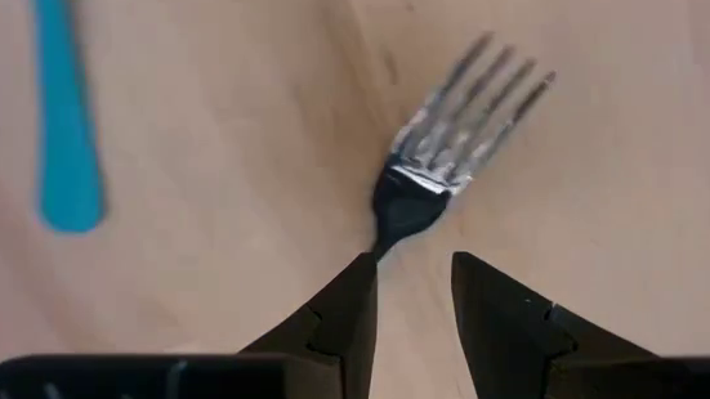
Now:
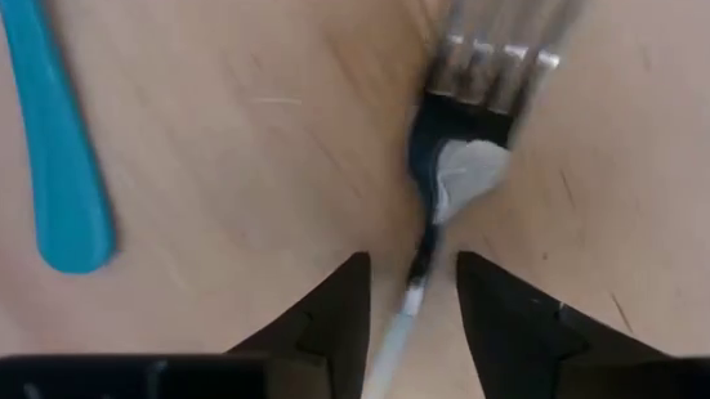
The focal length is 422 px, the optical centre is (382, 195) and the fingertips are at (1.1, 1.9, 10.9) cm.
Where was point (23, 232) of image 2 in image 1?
[27, 194]
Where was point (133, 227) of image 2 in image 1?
[120, 201]
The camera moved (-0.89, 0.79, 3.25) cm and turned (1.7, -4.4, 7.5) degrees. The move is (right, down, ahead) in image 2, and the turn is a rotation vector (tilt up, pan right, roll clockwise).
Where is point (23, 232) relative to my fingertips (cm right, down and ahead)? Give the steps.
Match in image 1: (27, 194)
Lens distortion: small
Corrected for the turn = (27, 194) rotated by (-1.7, 4.4, -7.5) degrees = (82, 248)
Shift in x = 82 - 23 = 59 px
Pixels from centre = 82 - 382 = -300 px
Depth = (focal length * move right - pixels from centre * move ahead) / shift = (422 * (-0.89) - (-300) * 3.25) / 59 = (-375.58 - (-975)) / 59 = 599.42 / 59 = 10.2 cm
Right of the camera = (x - centre x) * depth / focal length = (23 - 382) * 10.2 / 422 = -8.7 cm
Down from the camera = (y - centre y) * depth / focal length = (232 - 195) * 10.2 / 422 = 0.9 cm
From the fingertips = (right, down, depth) - fingertips = (-8.7, 0.9, 10.2) - (1.1, 1.9, 10.9) = (-9.8, -1.0, -0.7) cm
Between the fingers? no
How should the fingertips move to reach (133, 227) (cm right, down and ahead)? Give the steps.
Match in image 1: (120, 201)
Lens distortion: small
Corrected for the turn = (120, 201) rotated by (-1.7, 4.4, -7.5) degrees = (166, 244)
Shift in x = 166 - 133 = 33 px
Pixels from centre = 166 - 382 = -216 px
Depth = (focal length * move right - pixels from centre * move ahead) / shift = (422 * (-0.89) - (-216) * 3.25) / 33 = (-375.58 - (-702)) / 33 = 326.42 / 33 = 9.9 cm
Right of the camera = (x - centre x) * depth / focal length = (133 - 382) * 9.9 / 422 = -5.8 cm
Down from the camera = (y - centre y) * depth / focal length = (227 - 195) * 9.9 / 422 = 0.8 cm
From the fingertips = (right, down, depth) - fingertips = (-5.8, 0.8, 9.9) - (1.1, 1.9, 10.9) = (-6.9, -1.1, -1.0) cm
Between the fingers? no
